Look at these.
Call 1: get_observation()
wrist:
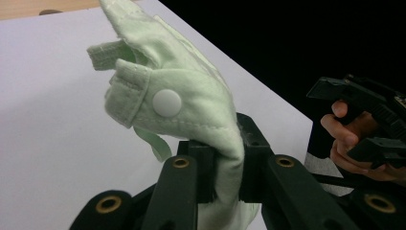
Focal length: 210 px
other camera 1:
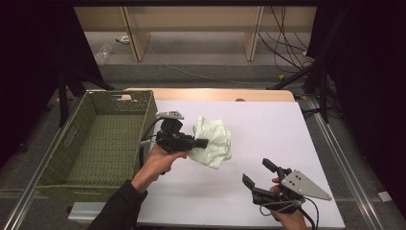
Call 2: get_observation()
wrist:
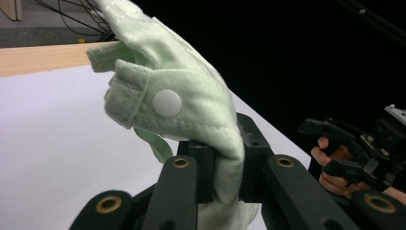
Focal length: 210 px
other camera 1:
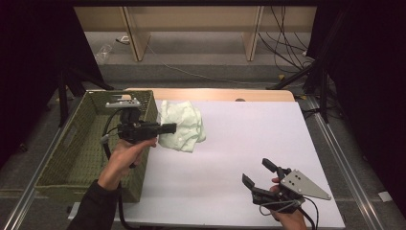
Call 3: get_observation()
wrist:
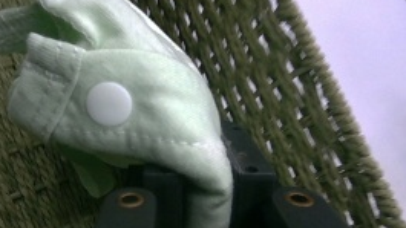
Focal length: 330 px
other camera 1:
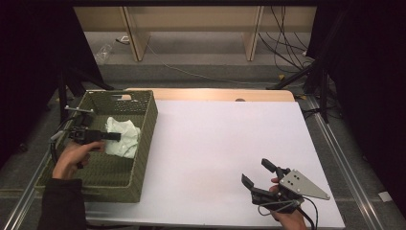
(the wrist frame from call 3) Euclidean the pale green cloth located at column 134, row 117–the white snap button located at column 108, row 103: 0.007 m
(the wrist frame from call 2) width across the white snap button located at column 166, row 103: 0.011 m
